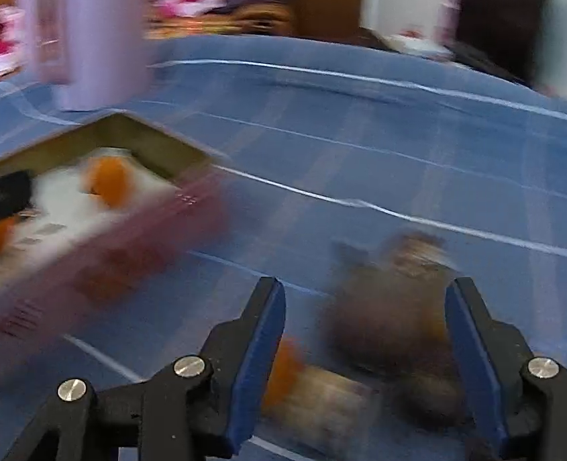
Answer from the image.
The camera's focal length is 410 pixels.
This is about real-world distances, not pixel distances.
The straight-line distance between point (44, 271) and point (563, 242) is 0.325 metres.
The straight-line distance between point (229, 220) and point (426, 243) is 0.133 metres.
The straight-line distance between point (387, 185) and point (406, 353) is 0.173 metres.
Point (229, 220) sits 0.280 metres from the camera.
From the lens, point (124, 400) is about 0.077 metres away.
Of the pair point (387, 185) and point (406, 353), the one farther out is point (387, 185).
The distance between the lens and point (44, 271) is 0.176 metres.
